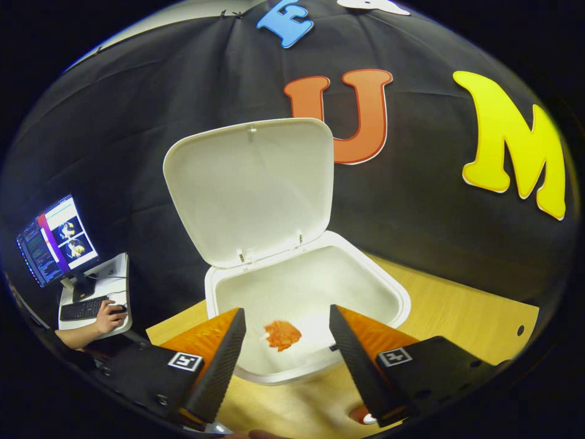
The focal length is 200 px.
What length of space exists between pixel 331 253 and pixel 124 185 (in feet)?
2.763

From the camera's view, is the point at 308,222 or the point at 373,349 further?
the point at 308,222

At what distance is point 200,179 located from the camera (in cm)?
19.2

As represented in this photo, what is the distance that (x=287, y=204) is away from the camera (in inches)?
10.35

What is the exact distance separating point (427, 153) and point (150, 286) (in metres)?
1.272

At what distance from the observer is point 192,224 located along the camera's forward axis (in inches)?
8.42

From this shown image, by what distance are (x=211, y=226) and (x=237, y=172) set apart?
0.267 ft

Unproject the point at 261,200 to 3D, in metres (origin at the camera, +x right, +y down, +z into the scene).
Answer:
(-0.038, -0.027, 0.242)

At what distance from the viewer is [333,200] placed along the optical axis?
58.9 centimetres

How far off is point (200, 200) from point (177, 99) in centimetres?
74.6

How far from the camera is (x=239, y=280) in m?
0.270

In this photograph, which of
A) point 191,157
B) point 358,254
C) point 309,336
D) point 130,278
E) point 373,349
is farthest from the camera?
point 130,278

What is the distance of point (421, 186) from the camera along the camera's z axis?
385mm

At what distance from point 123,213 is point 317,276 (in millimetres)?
838

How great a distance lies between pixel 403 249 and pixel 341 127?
1.363ft

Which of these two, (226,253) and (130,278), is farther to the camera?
(130,278)

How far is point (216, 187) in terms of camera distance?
0.206 metres

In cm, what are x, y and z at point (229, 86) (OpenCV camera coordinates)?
(-22.6, -56.5, 53.8)

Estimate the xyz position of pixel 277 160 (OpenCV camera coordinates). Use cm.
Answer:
(-1.7, -8.0, 22.2)

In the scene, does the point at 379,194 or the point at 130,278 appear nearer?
the point at 379,194

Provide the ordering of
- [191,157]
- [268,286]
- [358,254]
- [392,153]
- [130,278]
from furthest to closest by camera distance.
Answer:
[130,278] → [392,153] → [268,286] → [358,254] → [191,157]

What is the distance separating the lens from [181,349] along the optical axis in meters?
0.068

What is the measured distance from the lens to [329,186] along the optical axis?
279mm
